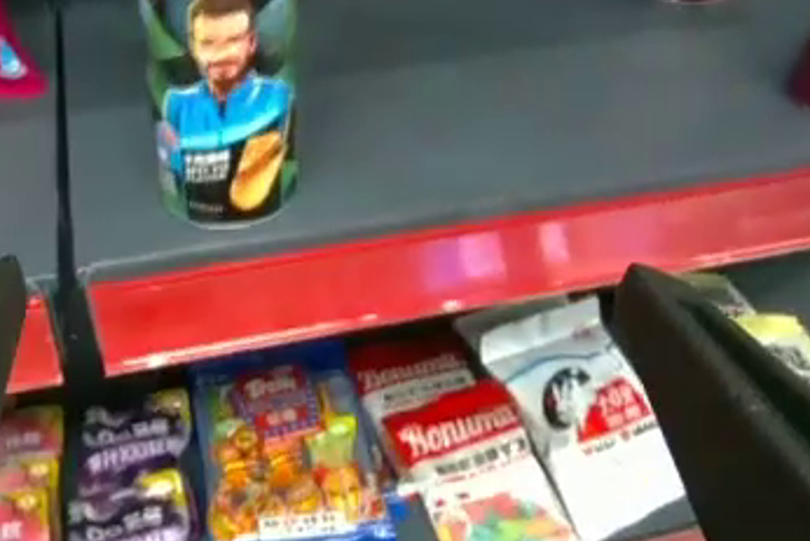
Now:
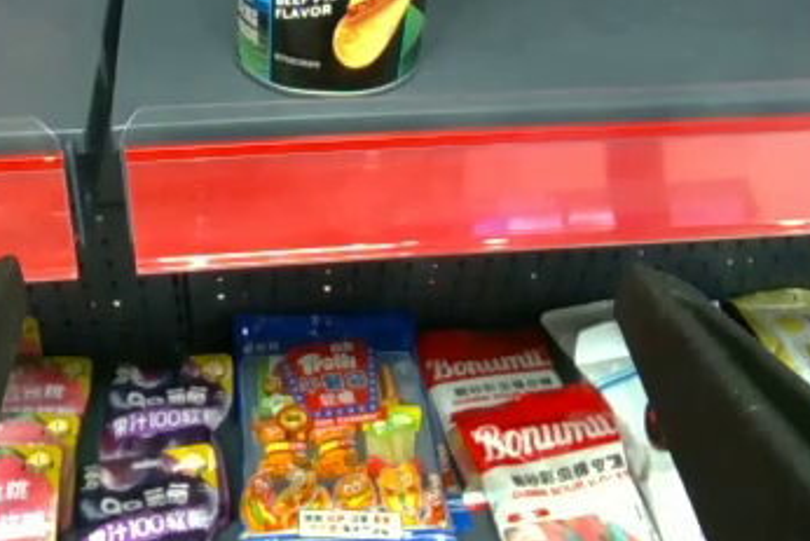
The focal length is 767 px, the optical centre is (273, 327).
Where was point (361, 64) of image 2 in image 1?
[253, 204]
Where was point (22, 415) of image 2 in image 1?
[7, 464]
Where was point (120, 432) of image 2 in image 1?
[95, 468]
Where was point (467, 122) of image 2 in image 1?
[332, 242]
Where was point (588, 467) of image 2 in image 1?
[498, 451]
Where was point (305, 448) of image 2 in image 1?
[258, 464]
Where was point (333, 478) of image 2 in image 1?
[285, 487]
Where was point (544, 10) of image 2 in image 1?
[391, 129]
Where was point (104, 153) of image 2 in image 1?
[72, 290]
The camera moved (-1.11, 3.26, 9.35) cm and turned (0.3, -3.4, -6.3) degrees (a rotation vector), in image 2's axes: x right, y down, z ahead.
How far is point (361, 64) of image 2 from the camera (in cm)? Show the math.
Same point in image 1: (253, 204)
Lens distortion: small
Corrected for the turn = (253, 204) rotated by (-0.3, 3.4, 6.3) degrees = (312, 209)
Shift in y = 209 - 64 = 145 px
Pixels from centre = 209 - 327 = -118 px
Depth = (focal length * move down - pixels from centre * move ahead) / shift = (767 * 3.26 - (-118) * 9.35) / 145 = (2500.42 - (-1103.3)) / 145 = 3603.72 / 145 = 24.9 cm
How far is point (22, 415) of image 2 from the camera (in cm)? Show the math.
Same point in image 1: (7, 464)
Lens distortion: small
Corrected for the turn = (7, 464) rotated by (-0.3, 3.4, 6.3) degrees = (43, 438)
Shift in y = 438 - 415 = 23 px
Pixels from centre = 438 - 327 = 111 px
Depth = (focal length * move down - pixels from centre * move ahead) / shift = (767 * 3.26 - 111 * 9.35) / 23 = (2500.42 - 1037.85) / 23 = 1462.57 / 23 = 63.6 cm
